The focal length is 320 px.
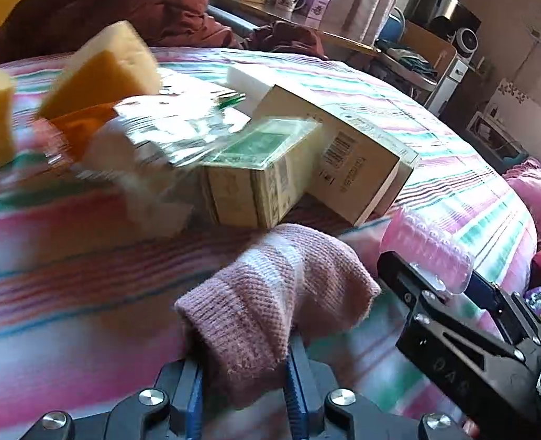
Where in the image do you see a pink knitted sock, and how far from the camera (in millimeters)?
(279,299), 100 millimeters

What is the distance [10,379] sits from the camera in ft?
0.257

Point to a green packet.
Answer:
(263,141)

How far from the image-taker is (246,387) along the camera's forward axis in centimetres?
9.5

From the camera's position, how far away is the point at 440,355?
0.113 m

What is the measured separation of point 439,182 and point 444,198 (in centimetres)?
3.9

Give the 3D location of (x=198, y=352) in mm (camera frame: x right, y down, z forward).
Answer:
(-23, 42, 94)

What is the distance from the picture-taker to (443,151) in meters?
0.470

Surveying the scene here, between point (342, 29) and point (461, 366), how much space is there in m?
1.677

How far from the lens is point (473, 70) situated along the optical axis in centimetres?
190.6

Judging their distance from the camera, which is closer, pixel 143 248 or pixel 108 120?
pixel 108 120

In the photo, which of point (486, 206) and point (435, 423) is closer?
point (435, 423)

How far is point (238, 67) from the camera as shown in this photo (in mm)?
289

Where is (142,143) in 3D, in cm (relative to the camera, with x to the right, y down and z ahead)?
(-5.0, -3.1, 11.8)

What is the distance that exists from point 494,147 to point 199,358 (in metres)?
2.658

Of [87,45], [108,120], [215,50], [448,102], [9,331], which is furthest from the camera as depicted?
[448,102]

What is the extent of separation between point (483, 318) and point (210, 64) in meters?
0.415

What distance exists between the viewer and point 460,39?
1.732 meters

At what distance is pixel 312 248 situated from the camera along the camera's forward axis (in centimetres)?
11.7
